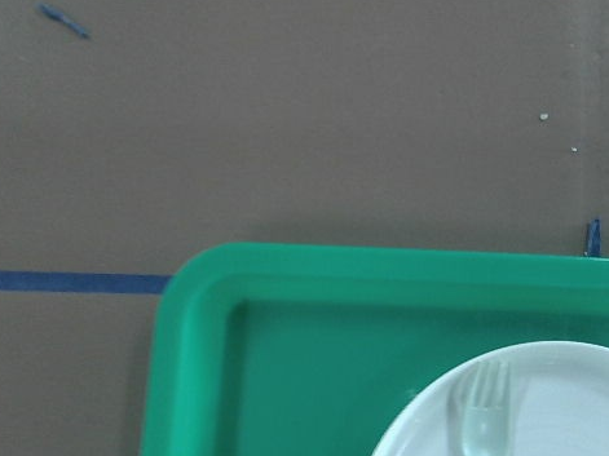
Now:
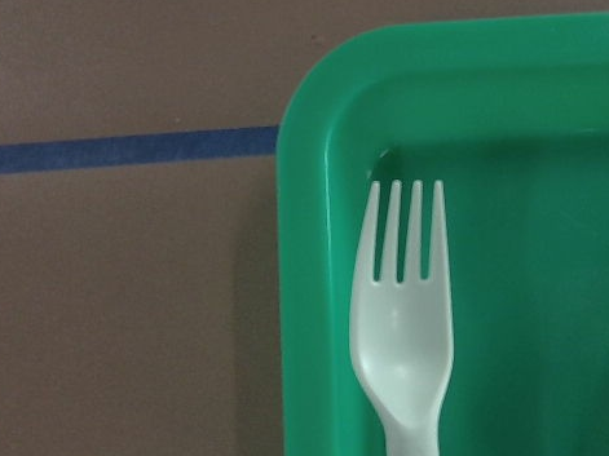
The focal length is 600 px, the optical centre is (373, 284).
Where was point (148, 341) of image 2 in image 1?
out of view
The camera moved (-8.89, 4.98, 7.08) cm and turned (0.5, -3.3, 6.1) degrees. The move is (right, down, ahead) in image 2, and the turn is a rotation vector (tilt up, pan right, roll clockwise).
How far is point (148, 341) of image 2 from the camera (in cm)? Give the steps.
Same point in image 1: out of view, so can't triangulate
Depth by eye ≈ 19.0 cm
